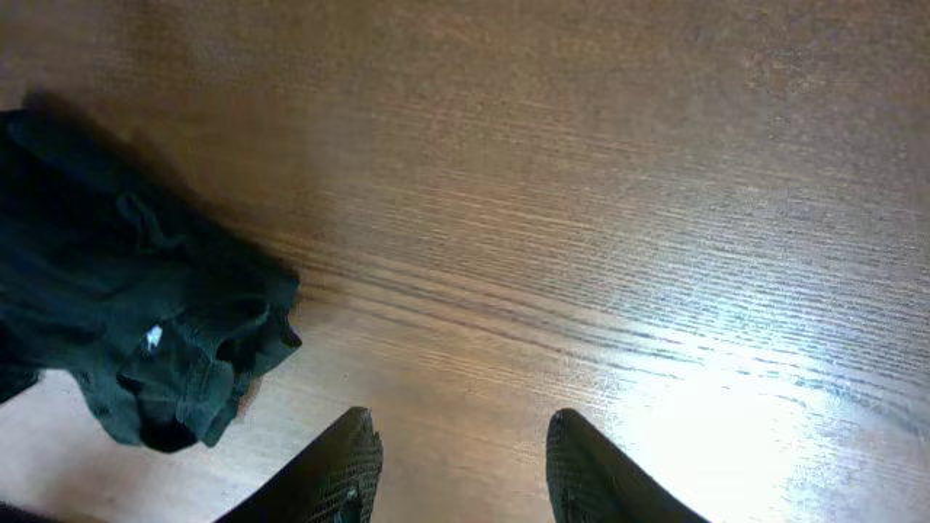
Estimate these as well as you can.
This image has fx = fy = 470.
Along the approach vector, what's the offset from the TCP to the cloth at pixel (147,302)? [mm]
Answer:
That'd be 123 mm.
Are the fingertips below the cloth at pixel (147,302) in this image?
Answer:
Yes.
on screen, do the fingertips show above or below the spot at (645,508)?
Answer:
The fingertips appear above the spot at (645,508) in the image.
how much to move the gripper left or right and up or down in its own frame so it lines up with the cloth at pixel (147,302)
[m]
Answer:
Move 0.151 m left and 0.041 m down.
